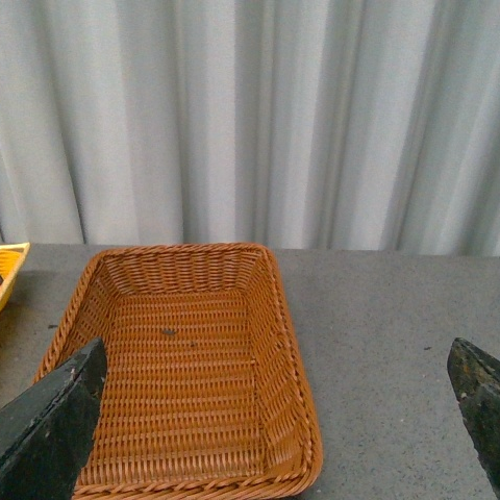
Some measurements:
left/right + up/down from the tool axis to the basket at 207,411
left: 3.6 cm, down: 27.2 cm
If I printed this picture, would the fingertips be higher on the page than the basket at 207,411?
yes
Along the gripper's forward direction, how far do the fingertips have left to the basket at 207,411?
20.3 cm
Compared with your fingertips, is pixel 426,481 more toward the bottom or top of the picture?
bottom
